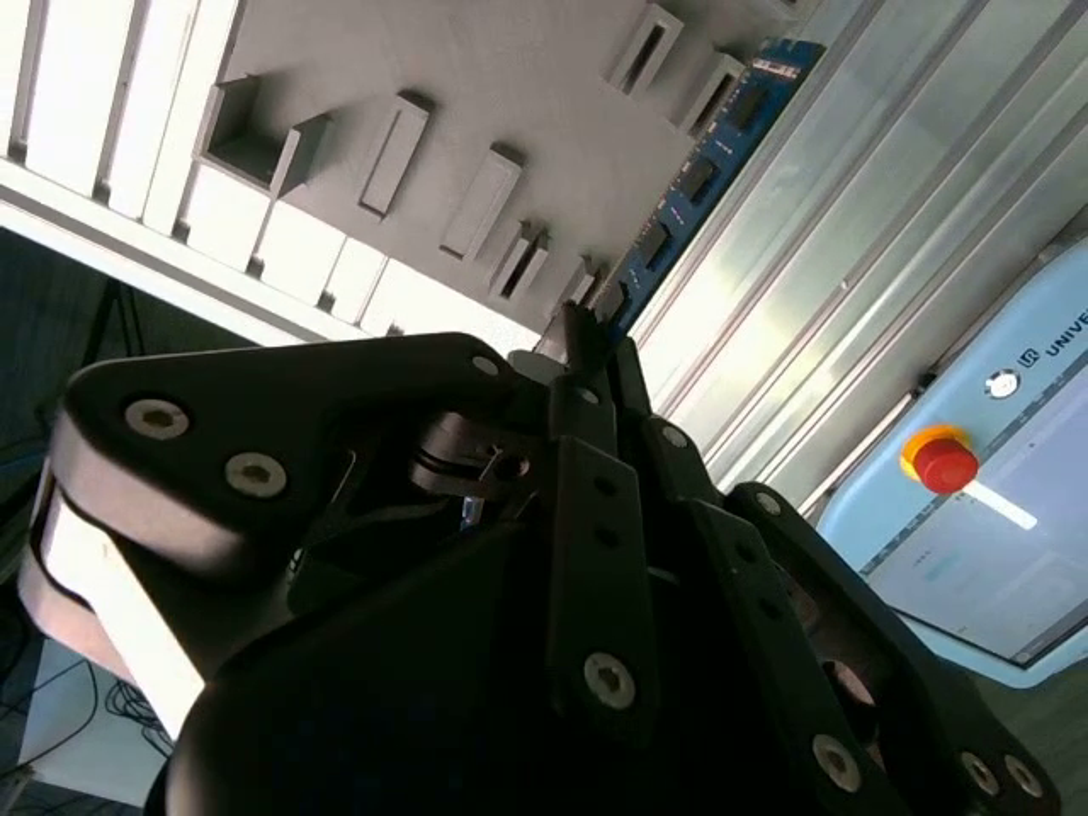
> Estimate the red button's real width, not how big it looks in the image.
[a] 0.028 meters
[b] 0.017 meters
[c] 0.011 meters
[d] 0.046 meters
a
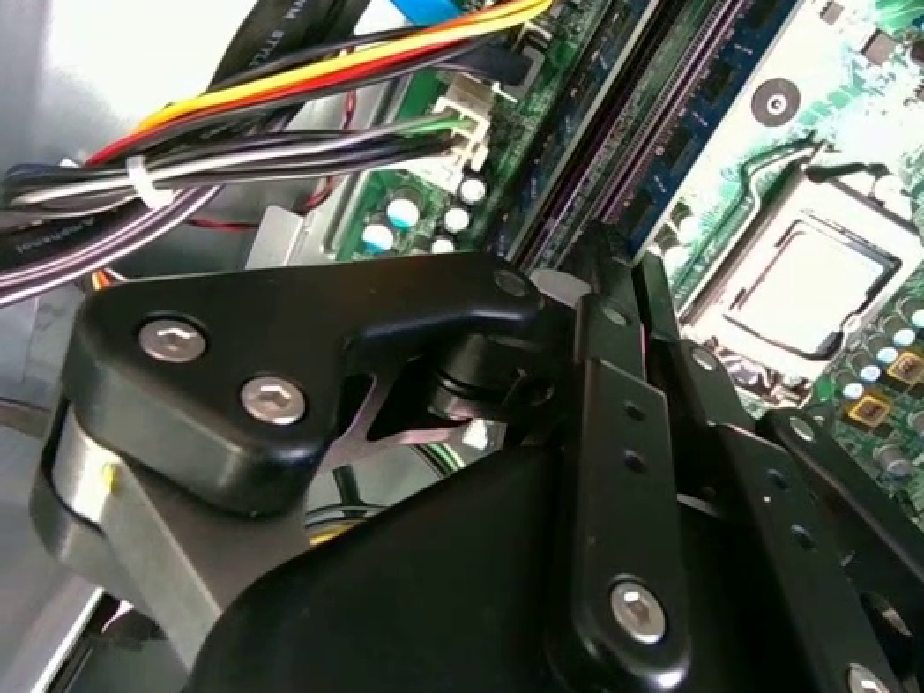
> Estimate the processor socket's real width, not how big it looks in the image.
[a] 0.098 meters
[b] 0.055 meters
b
